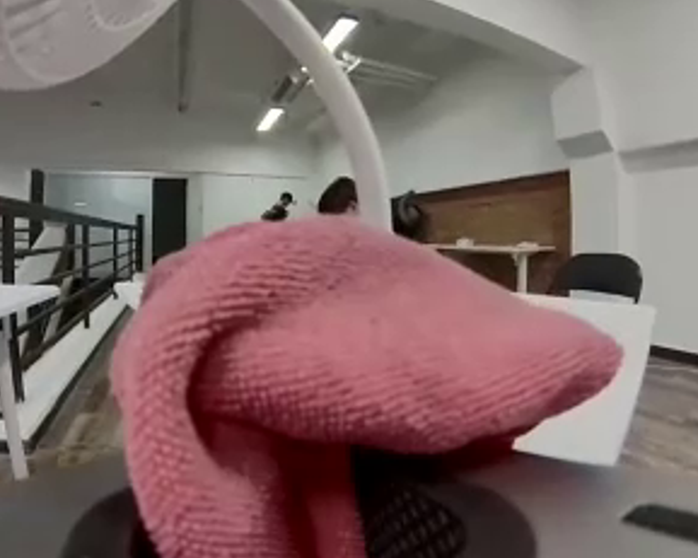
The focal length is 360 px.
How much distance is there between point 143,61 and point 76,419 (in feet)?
14.97

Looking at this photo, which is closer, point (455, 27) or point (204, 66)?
point (455, 27)

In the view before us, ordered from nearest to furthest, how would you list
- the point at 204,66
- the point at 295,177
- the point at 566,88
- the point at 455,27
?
the point at 455,27
the point at 566,88
the point at 204,66
the point at 295,177

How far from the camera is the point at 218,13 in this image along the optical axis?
3.09m

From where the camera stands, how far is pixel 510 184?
3.38 meters

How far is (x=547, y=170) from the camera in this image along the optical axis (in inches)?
116.89

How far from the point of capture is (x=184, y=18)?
3.02 meters

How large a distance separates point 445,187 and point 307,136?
2.75 meters

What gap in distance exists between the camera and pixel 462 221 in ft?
13.12

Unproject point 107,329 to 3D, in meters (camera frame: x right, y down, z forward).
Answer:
(-1.831, 0.438, 2.408)

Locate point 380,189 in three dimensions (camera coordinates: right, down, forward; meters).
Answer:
(0.010, -0.027, 0.111)

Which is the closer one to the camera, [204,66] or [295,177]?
[204,66]

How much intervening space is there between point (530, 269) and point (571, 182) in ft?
3.01

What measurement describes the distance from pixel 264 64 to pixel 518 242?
151.19 inches

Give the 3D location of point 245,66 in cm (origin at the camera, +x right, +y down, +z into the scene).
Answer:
(-135.5, -293.1, 432.0)

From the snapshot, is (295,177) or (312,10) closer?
(312,10)

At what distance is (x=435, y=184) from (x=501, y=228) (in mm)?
1001

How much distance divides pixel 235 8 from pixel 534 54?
295.2cm

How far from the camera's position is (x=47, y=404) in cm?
121.0

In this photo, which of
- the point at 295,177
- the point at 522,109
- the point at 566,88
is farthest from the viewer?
the point at 295,177

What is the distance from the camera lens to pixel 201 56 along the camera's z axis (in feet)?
12.84

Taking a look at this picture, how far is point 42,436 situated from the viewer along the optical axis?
1083mm

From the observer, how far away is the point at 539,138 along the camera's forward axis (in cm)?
297.1
